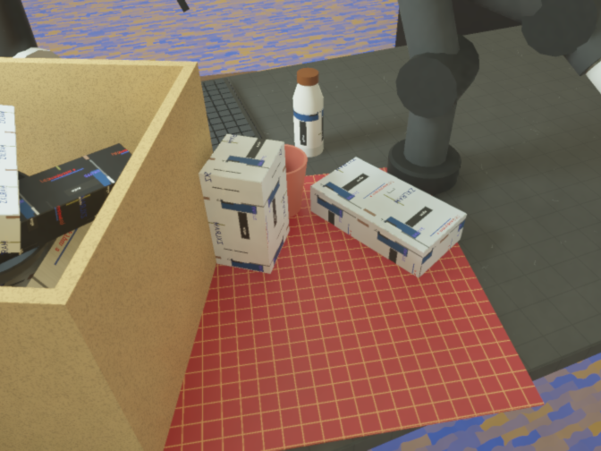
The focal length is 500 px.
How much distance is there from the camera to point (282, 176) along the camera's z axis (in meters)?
0.559

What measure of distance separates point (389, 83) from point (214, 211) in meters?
0.531

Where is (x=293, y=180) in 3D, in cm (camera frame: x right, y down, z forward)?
(-0.8, -5.4, 60.6)

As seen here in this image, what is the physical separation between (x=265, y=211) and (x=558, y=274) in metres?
0.345

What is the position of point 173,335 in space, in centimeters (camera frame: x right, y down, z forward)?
(-11.2, 9.7, 44.8)

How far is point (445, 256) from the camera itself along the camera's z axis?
592 millimetres

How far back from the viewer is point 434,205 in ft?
1.959

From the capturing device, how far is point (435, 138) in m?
0.638

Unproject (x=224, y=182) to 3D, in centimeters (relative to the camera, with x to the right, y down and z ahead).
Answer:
(-7.5, -4.3, 50.4)

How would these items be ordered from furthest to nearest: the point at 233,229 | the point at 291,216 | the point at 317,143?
1. the point at 317,143
2. the point at 291,216
3. the point at 233,229

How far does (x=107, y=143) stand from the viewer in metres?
0.554

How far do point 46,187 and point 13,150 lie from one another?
0.135ft

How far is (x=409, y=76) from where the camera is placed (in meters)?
0.588

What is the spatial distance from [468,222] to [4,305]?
524mm

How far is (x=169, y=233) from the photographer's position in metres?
0.430

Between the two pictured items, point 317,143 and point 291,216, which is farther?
point 317,143

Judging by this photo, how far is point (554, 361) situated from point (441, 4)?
0.395 meters

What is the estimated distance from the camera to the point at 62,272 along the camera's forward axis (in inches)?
18.79

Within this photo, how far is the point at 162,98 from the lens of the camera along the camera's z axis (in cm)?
51.1

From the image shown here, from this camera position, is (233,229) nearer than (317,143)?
Yes

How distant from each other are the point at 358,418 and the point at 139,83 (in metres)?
0.380

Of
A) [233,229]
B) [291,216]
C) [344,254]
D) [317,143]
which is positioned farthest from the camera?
[317,143]
